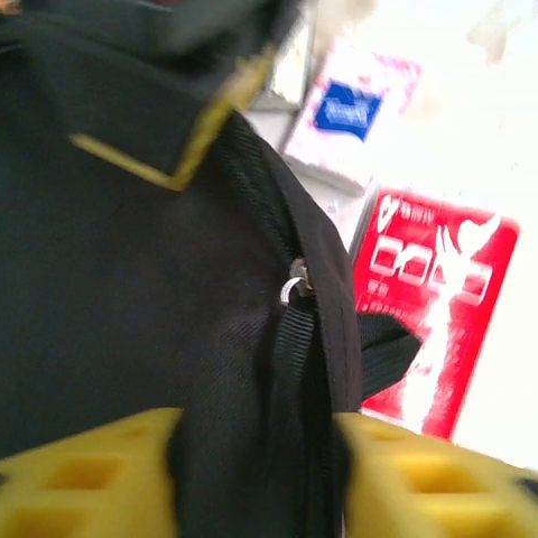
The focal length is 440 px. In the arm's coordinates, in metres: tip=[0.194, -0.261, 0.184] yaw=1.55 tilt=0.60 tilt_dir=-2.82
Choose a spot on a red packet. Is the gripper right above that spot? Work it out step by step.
Red packet: pixel (434, 258)
Going straight down, the gripper lands at: (325, 361)
Offset right in the picture ≈ 0.061 m
Offset up in the picture ≈ 0.058 m
Picture right, in the arm's axes = (cos(yaw), sin(yaw)) = (cos(1.55), sin(1.55)) = (0.021, 1.000)
Picture up, in the arm's axes = (-sin(yaw), cos(yaw)) = (-1.000, 0.021)
Move = offset right * picture right + offset up * picture up = 0.061 * (0.021, 1.000) + 0.058 * (-1.000, 0.021) = (-0.057, 0.062) m
New position = tip + move = (0.194, -0.261) + (-0.057, 0.062) = (0.137, -0.199) m
Length of the move = sqrt((-0.057)^2 + 0.062^2) = 0.084 m
Lined up (within 0.02 m)? 0.084 >= 0.02, so no
